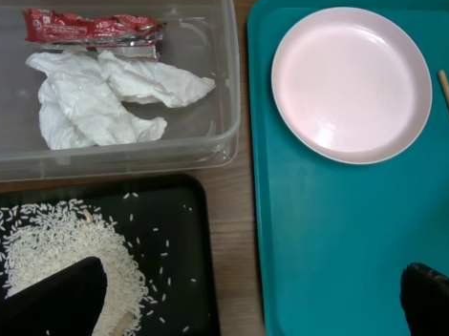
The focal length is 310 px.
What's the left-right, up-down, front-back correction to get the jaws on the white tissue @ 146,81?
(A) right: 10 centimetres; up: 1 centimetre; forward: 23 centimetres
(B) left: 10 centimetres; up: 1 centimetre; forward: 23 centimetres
(B)
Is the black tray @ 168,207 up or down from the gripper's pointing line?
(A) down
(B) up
(A)
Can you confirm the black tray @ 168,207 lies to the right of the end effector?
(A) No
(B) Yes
(A)
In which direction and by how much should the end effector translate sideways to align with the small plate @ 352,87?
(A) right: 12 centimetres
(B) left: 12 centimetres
(A)
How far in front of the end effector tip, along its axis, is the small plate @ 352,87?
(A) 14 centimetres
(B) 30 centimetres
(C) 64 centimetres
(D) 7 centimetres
(B)
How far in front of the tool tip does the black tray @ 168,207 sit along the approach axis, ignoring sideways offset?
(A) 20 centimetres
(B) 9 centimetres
(A)
